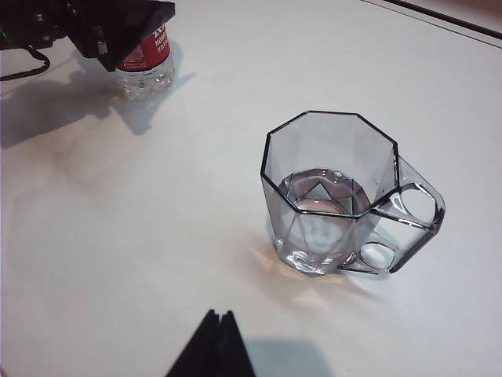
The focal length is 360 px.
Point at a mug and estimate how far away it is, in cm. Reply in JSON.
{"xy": [351, 207], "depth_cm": 28.2}
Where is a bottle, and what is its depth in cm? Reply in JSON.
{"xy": [145, 72], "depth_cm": 36.5}
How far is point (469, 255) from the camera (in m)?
0.277
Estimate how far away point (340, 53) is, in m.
0.427
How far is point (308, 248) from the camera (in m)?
0.232
